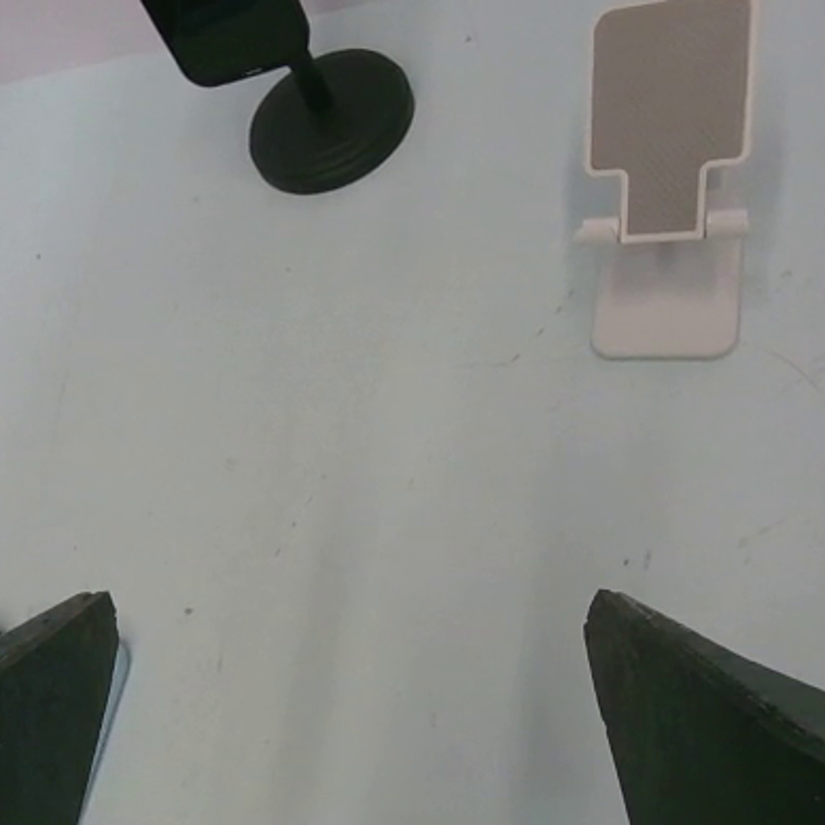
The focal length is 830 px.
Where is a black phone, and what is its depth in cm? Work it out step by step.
Position in the image: (221, 41)
Endpoints: (166, 43), (308, 43)
Apparent size = 308 - 166 = 142 px
True size ≈ 7.6 cm
Depth = focal length * true size / apparent size = 830 * 7.6 / 142 = 44.4 cm
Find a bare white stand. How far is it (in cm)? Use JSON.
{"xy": [673, 68], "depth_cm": 33.3}
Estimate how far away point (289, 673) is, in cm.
40.0
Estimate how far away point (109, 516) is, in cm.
47.9
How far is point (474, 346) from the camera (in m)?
0.437
